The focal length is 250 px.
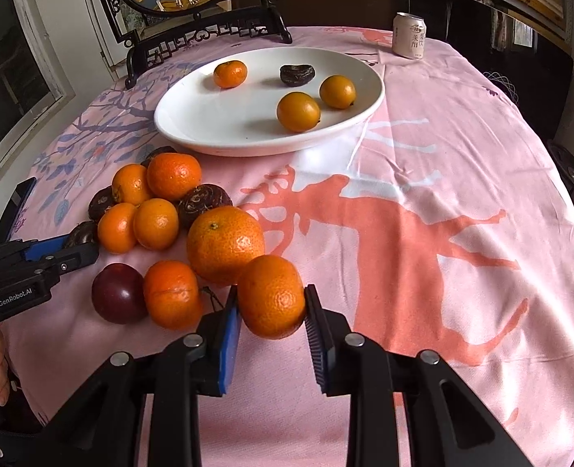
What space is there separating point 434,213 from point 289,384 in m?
0.147

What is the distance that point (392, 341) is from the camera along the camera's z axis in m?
0.122

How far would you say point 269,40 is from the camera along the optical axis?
1.465 ft

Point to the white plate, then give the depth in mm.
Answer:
[196,117], 256 mm

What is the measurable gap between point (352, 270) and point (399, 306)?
3.6 centimetres

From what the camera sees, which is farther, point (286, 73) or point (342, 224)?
point (286, 73)

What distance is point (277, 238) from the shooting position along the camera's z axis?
0.167 m

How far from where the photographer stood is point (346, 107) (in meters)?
0.227

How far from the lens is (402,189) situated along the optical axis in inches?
6.96

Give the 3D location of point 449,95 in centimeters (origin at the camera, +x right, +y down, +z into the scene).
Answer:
(22.8, -18.8, 25.6)

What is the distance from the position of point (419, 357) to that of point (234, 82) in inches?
13.09

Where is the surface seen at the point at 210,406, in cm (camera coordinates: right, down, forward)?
(-4.0, 9.4, 10.9)

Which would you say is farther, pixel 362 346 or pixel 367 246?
pixel 367 246

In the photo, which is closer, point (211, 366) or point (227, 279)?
point (211, 366)

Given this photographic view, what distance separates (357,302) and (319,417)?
0.069 m

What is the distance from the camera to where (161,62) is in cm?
45.7

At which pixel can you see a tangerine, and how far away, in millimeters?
(272, 295), 99 millimeters

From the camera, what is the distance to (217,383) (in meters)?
0.063

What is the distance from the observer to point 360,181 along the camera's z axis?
186 mm
